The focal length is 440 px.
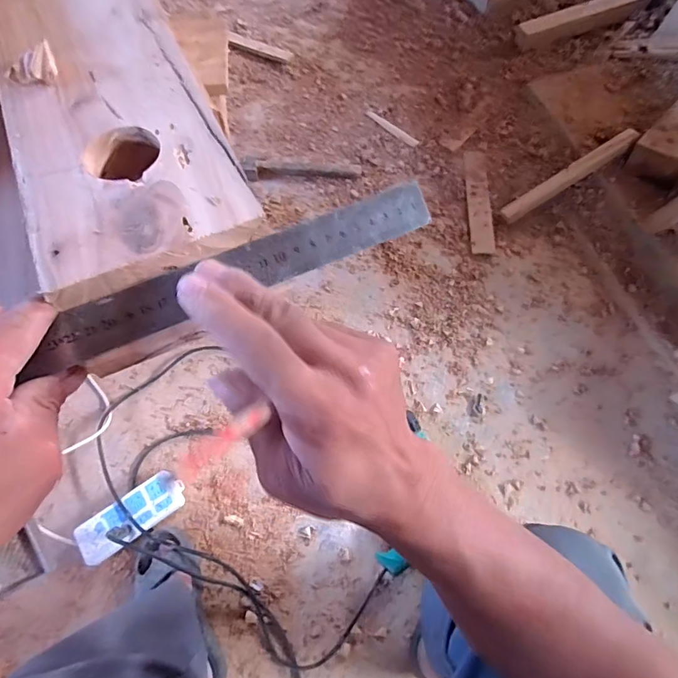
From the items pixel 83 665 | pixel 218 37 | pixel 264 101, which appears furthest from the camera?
pixel 264 101

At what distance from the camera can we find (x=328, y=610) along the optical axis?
0.783 metres

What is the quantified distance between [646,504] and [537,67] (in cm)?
123.9

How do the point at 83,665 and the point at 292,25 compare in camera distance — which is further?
the point at 292,25

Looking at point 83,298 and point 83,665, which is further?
point 83,665

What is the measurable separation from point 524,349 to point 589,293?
0.747 ft

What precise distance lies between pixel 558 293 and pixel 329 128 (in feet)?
2.581

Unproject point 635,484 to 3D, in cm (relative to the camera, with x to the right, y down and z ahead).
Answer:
(57.4, 28.3, 84.4)

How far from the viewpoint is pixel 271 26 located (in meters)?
1.496

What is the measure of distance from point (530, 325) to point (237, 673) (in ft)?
2.959

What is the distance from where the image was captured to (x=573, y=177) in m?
1.090

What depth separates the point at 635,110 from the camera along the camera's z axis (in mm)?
1181

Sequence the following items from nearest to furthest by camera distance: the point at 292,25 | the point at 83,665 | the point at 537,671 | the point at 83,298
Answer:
the point at 83,298 → the point at 537,671 → the point at 83,665 → the point at 292,25

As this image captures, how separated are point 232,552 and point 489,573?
2.264 feet

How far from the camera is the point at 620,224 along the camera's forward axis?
104.8cm

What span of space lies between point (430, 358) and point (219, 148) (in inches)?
31.57

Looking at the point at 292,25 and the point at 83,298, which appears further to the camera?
the point at 292,25

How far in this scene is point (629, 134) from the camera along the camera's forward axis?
1063 millimetres

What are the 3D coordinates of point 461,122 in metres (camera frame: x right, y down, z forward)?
(0.360, -0.637, 1.280)

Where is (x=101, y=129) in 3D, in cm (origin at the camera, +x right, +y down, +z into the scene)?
(-14.7, -13.0, 26.9)

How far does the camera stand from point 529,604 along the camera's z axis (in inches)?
9.91

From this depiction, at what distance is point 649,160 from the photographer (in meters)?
1.018

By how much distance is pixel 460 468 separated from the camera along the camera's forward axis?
34.30 inches
